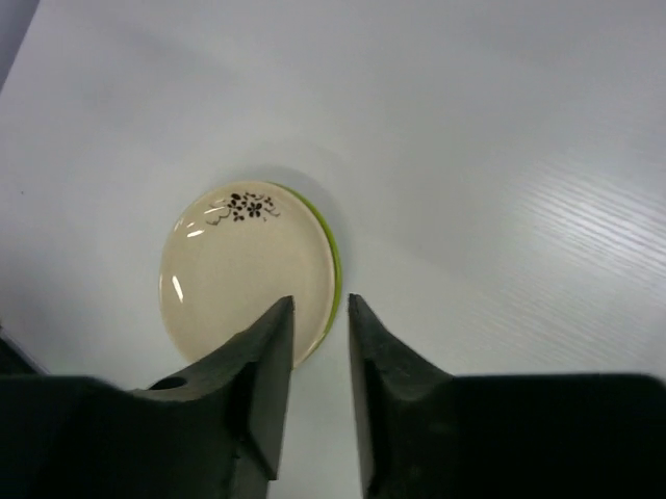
From the lens, the thin lime-green plate at [337, 265] is about 29.0 cm away.
From the lens, the table at [500, 156] is about 27.2 cm away.
From the lens, the spot at [417, 143] is about 29.1 cm away.
